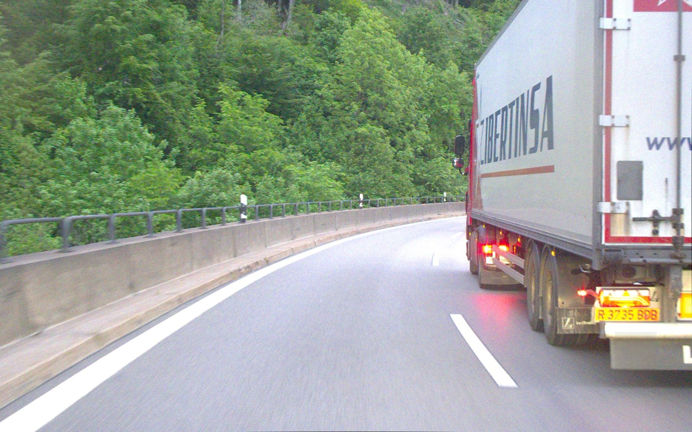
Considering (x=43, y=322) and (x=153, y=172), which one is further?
(x=153, y=172)

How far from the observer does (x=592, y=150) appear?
10.3 m

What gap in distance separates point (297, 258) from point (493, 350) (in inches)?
674

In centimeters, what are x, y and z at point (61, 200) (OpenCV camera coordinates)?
(-1556, -62, 6812)

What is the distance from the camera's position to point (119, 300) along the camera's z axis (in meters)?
15.4

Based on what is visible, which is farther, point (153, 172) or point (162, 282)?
point (153, 172)

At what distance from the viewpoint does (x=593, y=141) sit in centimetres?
1030

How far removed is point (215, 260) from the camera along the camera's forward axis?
75.4ft

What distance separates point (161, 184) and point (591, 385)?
62072mm

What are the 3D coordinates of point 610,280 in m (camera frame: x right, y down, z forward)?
(2.09, 0.54, 9.69)

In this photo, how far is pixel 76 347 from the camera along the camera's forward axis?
11.0 m

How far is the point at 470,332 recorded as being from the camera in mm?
14144

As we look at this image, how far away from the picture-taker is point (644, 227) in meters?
8.79

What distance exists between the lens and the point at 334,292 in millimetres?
19305

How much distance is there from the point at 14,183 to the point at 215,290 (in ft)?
176

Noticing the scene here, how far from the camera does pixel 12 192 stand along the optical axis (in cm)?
6932

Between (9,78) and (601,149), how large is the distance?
7143 cm

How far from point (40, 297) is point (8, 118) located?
66346mm

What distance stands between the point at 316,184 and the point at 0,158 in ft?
63.9

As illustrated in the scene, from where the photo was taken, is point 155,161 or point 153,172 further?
point 155,161

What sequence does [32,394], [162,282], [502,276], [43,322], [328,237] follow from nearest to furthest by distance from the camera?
[32,394]
[43,322]
[162,282]
[502,276]
[328,237]

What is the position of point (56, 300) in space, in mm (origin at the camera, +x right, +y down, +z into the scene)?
(-2935, 898, 12603)

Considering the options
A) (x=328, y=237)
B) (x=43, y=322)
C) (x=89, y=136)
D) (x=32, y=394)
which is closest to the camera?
(x=32, y=394)
